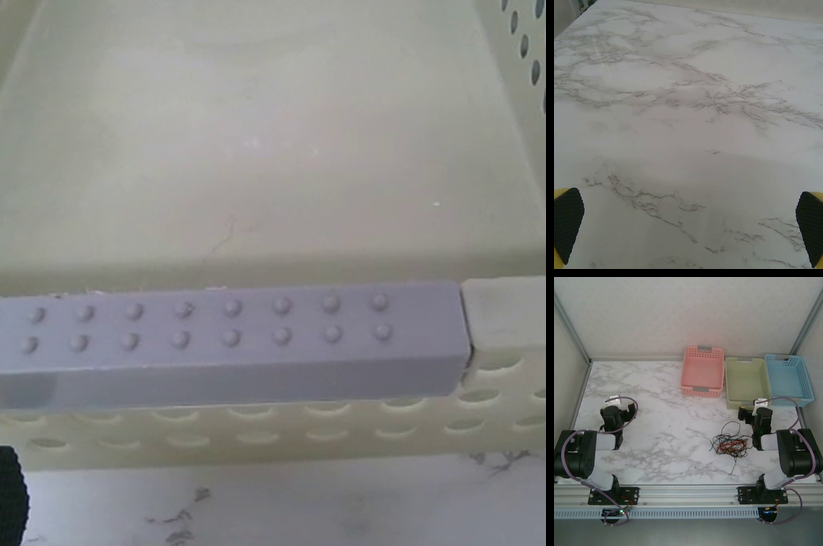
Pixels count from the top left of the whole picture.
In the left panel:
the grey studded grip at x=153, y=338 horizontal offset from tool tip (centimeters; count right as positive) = -2.5
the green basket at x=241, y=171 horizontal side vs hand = left
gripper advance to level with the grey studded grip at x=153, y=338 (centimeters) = 0.7
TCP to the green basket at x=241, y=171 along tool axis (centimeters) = 12.9
